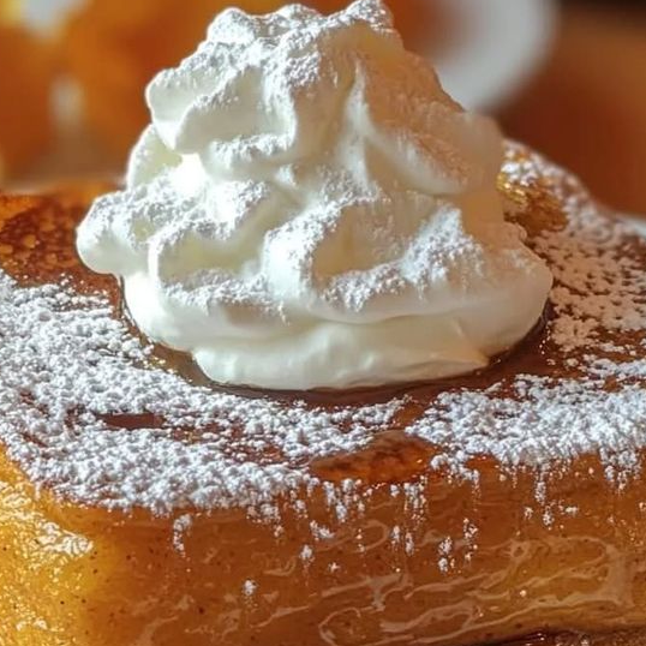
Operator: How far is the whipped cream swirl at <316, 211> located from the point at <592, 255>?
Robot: 4.8 cm
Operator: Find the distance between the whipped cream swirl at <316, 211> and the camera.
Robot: 27.8 cm
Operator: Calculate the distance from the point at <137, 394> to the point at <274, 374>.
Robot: 1.6 cm
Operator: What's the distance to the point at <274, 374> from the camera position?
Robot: 27.5 cm
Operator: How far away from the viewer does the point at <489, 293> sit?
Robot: 27.6 cm
